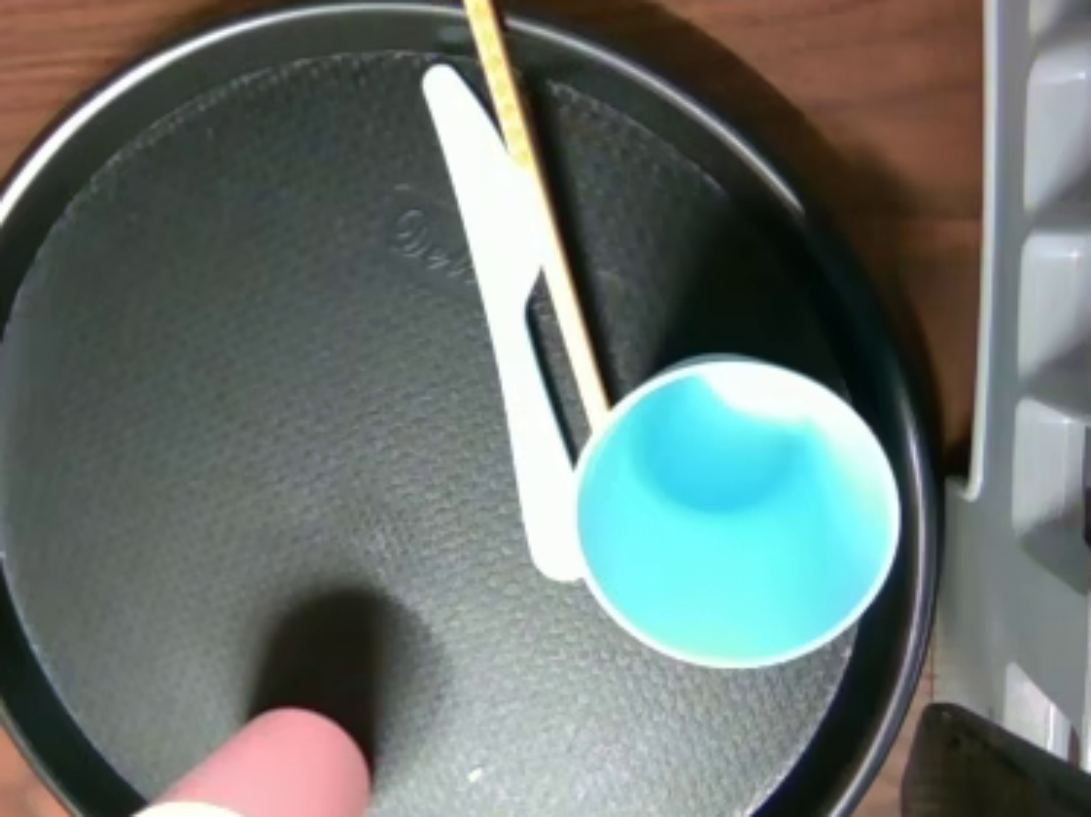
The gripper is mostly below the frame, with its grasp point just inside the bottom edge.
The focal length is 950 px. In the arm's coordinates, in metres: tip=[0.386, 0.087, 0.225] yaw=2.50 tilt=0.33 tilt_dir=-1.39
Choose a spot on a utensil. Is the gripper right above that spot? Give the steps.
Utensil: at (485, 182)
Going straight down, the gripper lands at: (575, 462)
Offset right in the image ≈ -0.038 m
Offset up in the image ≈ 0.073 m
Image right, in the arm's axes = (cos(yaw), sin(yaw)) = (cos(2.50), sin(2.50)) = (-0.801, 0.598)
Image up, in the arm's axes = (-sin(yaw), cos(yaw)) = (-0.598, -0.801)
Move = offset right × image right + offset up × image up = -0.038 × (-0.801, 0.598) + 0.073 × (-0.598, -0.801) = (-0.013, -0.081) m
Target = tip + move = (0.386, 0.087) + (-0.013, -0.081) = (0.373, 0.006) m
Distance to move = √((-0.013)² + (-0.081)²) = 0.082 m
Lined up (within 0.02 m)? 0.082 ≥ 0.02, so no
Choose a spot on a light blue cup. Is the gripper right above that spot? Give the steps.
Light blue cup: at (739, 488)
Going straight down, the gripper lands at: (575, 462)
Offset right in the image ≈ 0.046 m
Offset up in the image ≈ -0.021 m
Image right, in the arm's axes = (cos(yaw), sin(yaw)) = (cos(2.50), sin(2.50)) = (-0.801, 0.598)
Image up, in the arm's axes = (-sin(yaw), cos(yaw)) = (-0.598, -0.801)
Move = offset right × image right + offset up × image up = 0.046 × (-0.801, 0.598) + (-0.021) × (-0.598, -0.801) = (-0.024, 0.044) m
Target = tip + move = (0.386, 0.087) + (-0.024, 0.044) = (0.362, 0.131) m
Distance to move = √((-0.024)² + 0.044²) = 0.050 m
Lined up (within 0.02 m)? 0.050 ≥ 0.02, so no
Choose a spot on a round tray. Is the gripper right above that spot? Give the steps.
Round tray: at (220, 491)
Going straight down, the gripper lands at: (575, 462)
Offset right in the image ≈ -0.139 m
Offset up in the image ≈ -0.038 m
Image right, in the arm's axes = (cos(yaw), sin(yaw)) = (cos(2.50), sin(2.50)) = (-0.801, 0.598)
Image up, in the arm's axes = (-sin(yaw), cos(yaw)) = (-0.598, -0.801)
Move = offset right × image right + offset up × image up = -0.139 × (-0.801, 0.598) + (-0.038) × (-0.598, -0.801) = (0.134, -0.053) m
Target = tip + move = (0.386, 0.087) + (0.134, -0.053) = (0.520, 0.034) m
Distance to move = √(0.134² + (-0.053)²) = 0.144 m
Lined up (within 0.02 m)? 0.144 ≥ 0.02, so no
